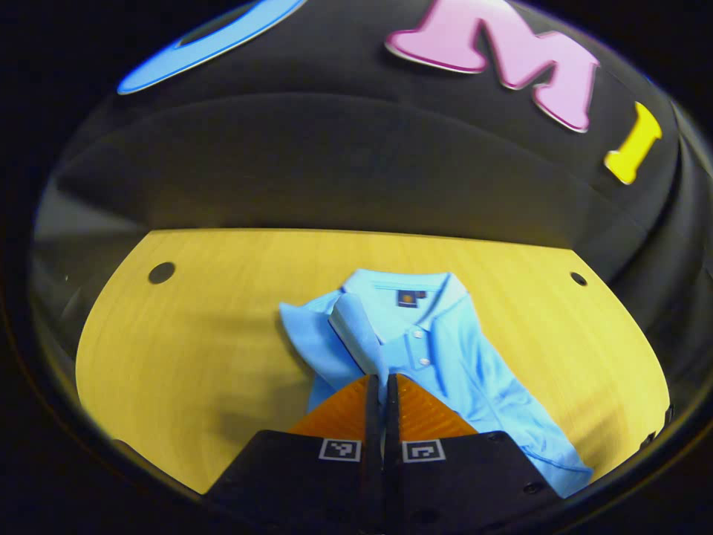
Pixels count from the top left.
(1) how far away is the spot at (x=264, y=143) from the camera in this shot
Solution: Approx. 10.7 inches
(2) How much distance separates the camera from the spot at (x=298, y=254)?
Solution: Approx. 14.7 inches
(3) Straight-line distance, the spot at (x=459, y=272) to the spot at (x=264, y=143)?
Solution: Approx. 14.9 inches
